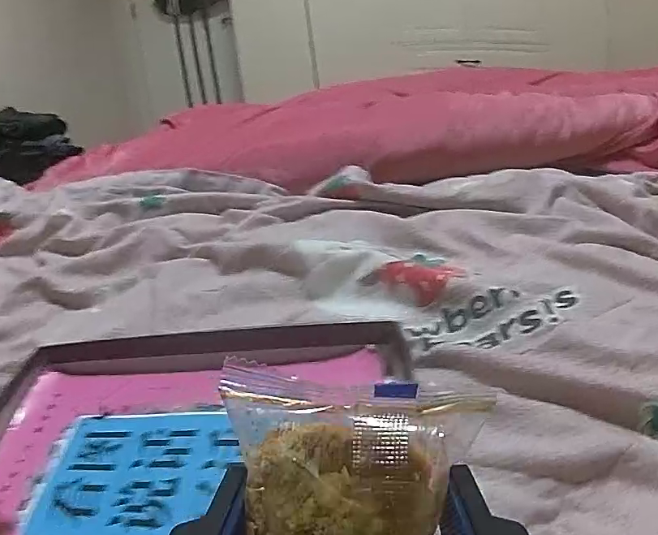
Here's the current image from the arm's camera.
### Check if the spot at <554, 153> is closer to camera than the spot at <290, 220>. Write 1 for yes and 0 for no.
0

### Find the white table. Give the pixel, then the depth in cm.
I can't answer that: there isn't a white table in the photo.

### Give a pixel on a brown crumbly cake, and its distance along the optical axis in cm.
<345, 513>, 9.4 centimeters

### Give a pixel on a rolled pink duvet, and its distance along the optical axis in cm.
<479, 131>, 72.5 centimeters

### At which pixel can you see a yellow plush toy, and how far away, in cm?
There isn't a yellow plush toy in this view.

